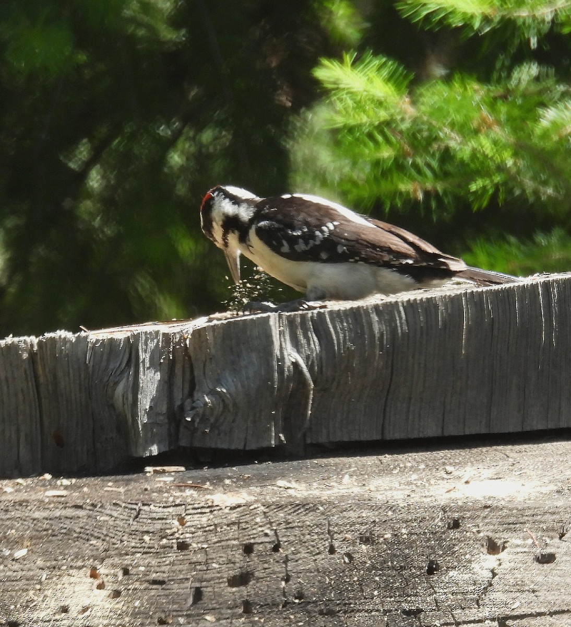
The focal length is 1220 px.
camera range to the wood chip at x=164, y=469: 30 inches
the wood chip at x=164, y=469 max extent: 1 inch
